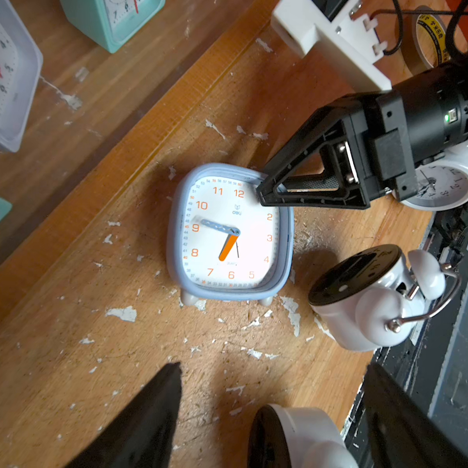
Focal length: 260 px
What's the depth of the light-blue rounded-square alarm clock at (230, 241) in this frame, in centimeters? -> About 19.0cm.
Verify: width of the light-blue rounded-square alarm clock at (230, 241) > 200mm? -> Nope.
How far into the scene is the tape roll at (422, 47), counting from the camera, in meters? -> Somewhere near 0.386m.
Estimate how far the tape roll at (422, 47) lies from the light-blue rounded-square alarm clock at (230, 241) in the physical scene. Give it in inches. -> roughly 16.2in
